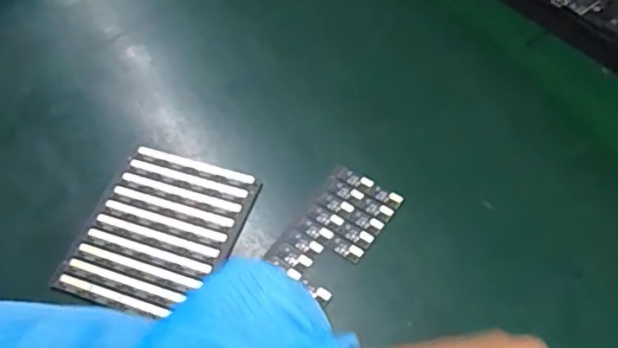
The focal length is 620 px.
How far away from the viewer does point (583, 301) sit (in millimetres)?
318

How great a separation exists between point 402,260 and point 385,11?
19.9 cm

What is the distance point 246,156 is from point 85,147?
105mm

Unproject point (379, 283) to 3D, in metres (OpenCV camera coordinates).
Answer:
(0.038, 0.059, 0.331)

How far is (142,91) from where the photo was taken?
41.7 cm

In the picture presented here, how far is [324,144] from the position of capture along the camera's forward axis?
1.234ft

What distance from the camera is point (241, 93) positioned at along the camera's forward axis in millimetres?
405

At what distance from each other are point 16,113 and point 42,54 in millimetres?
58

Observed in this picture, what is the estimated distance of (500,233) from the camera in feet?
1.109

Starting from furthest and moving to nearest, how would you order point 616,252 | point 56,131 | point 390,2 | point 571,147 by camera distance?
point 390,2, point 56,131, point 571,147, point 616,252

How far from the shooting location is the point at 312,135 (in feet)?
1.249

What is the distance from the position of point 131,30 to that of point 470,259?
0.301 metres

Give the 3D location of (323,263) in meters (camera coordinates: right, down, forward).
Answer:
(0.008, 0.049, 0.338)

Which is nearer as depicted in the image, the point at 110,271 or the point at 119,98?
the point at 110,271

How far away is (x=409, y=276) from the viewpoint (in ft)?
1.091

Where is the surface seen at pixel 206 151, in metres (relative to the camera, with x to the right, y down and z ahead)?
(-0.065, -0.014, 0.388)

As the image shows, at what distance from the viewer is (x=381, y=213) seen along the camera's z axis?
35.0 cm

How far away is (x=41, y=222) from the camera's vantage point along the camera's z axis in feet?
1.203

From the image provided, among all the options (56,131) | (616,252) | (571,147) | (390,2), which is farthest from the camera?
(390,2)

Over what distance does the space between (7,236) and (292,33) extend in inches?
8.79

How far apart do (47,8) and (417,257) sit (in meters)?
0.353

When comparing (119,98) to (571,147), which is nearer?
(571,147)
